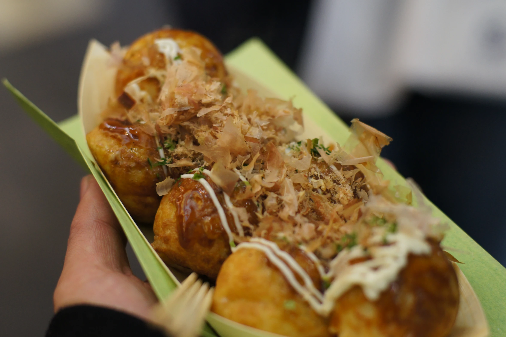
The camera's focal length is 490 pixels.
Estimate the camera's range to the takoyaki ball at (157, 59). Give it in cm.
Approximately 18.9 cm
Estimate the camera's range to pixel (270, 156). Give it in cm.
Approximately 15.9 cm
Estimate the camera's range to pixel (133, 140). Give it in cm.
Approximately 16.4 cm
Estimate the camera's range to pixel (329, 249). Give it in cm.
Approximately 13.7 cm
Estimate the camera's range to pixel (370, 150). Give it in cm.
Approximately 16.3 cm
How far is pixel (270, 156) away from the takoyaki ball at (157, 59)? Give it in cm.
Approximately 6.4 cm
